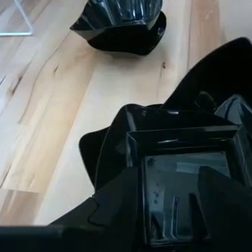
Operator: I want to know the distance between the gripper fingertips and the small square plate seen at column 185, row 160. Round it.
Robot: 1 cm
